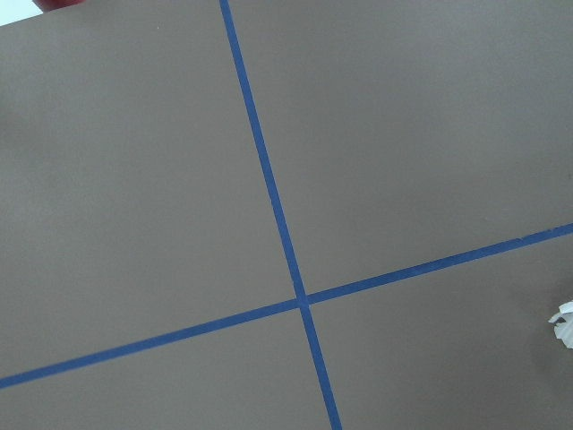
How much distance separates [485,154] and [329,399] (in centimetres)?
30.6

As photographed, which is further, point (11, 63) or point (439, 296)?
point (11, 63)

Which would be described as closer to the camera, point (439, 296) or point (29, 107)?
point (439, 296)

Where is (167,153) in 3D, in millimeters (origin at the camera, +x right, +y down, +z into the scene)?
(-133, -78, 474)

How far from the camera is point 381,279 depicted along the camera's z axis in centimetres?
44.0

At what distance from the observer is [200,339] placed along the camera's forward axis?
44.1cm

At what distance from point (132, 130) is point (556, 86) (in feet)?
1.55

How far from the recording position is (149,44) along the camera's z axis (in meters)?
0.49

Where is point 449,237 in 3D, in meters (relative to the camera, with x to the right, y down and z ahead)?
(0.172, 0.016, 0.442)

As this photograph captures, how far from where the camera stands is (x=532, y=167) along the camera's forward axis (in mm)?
448

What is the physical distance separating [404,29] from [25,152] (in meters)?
0.46

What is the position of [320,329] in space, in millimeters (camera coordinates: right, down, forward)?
(35, 110, 436)

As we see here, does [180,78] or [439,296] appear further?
[180,78]

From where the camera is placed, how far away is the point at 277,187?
0.46 m

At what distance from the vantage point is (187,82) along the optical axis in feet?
1.59

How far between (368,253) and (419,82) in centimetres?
19.9

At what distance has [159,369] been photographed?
43.8 cm

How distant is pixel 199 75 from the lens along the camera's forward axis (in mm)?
485

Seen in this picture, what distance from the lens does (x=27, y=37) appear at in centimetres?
50.6

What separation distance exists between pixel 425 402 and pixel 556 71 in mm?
383

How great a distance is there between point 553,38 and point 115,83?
50.0 centimetres
